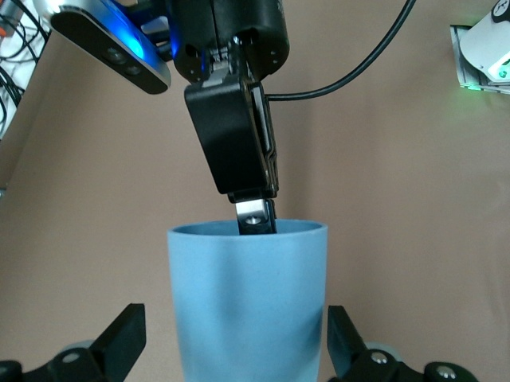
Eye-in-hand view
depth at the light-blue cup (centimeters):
14.7
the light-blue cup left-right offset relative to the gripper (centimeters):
0.6 to the right
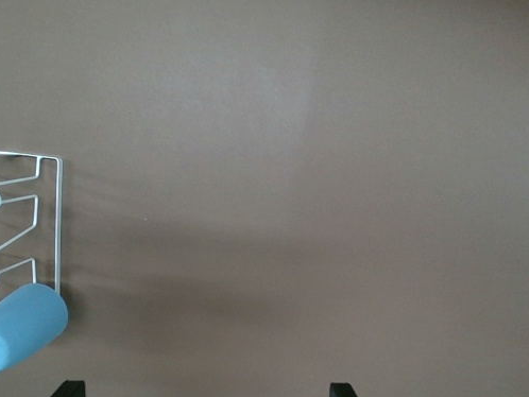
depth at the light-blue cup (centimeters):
47.8
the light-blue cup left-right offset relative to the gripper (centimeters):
22.9 to the left
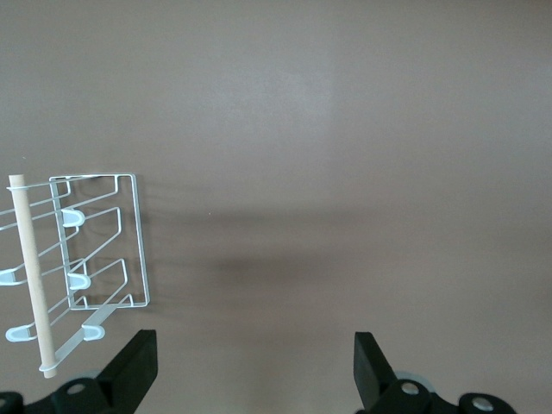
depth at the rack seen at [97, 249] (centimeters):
50.8
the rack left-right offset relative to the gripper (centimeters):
26.8 to the left
